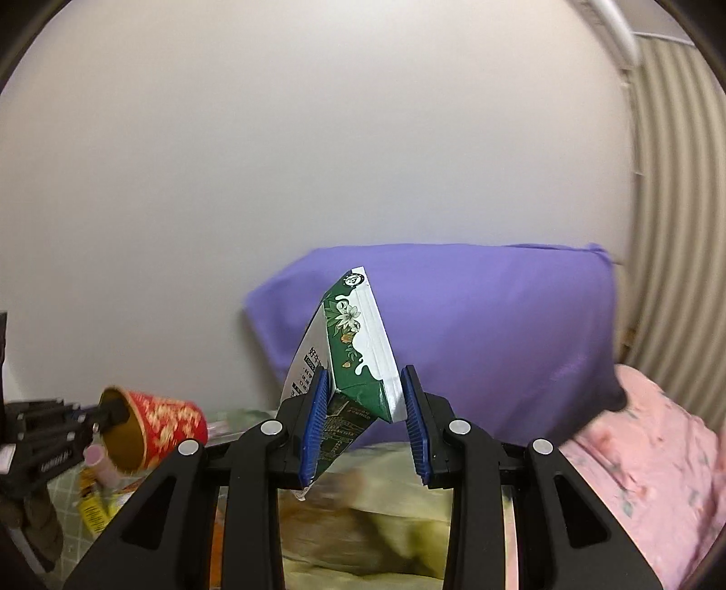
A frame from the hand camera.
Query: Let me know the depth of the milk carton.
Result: Close to 12.5 cm.
